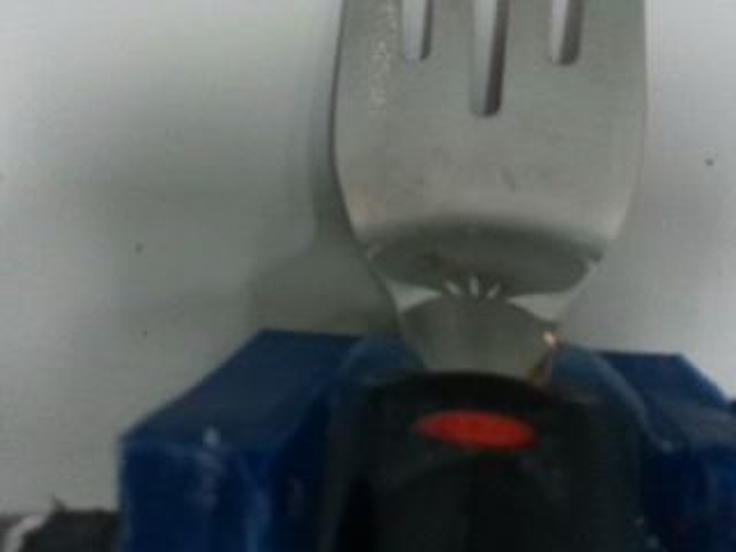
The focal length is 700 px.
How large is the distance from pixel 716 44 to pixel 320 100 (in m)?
0.06

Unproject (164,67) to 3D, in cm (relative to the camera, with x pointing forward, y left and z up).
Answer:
(10.4, 3.2, 3.1)

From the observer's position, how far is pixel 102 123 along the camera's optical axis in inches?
4.07

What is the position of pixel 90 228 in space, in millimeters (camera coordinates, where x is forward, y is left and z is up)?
(100, 41, 7)

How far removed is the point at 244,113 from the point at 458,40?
1.27 inches

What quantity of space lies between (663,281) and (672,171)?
0.02 meters

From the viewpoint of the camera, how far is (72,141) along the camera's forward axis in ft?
0.34

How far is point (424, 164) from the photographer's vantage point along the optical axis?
94mm

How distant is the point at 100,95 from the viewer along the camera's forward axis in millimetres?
104

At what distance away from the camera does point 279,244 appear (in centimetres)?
9.8

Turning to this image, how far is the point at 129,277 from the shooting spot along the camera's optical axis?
99 mm

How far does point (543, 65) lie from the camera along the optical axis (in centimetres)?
9.7

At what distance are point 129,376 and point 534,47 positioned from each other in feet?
0.23

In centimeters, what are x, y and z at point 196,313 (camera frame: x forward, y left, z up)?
(9.7, 2.5, -0.5)

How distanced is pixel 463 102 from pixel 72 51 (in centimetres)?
5.9

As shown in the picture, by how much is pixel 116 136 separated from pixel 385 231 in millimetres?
43

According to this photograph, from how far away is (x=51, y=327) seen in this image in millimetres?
98

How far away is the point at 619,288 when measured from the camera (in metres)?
0.10
